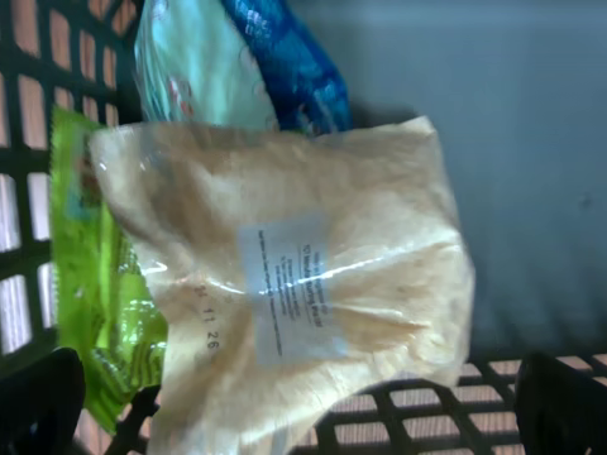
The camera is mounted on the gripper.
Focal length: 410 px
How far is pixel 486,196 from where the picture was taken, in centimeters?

~26.8cm

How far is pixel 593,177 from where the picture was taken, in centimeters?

~27.3cm

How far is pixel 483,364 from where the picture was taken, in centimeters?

~26.9cm

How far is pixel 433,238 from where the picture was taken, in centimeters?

~16.9cm

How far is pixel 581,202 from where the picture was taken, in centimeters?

~27.5cm

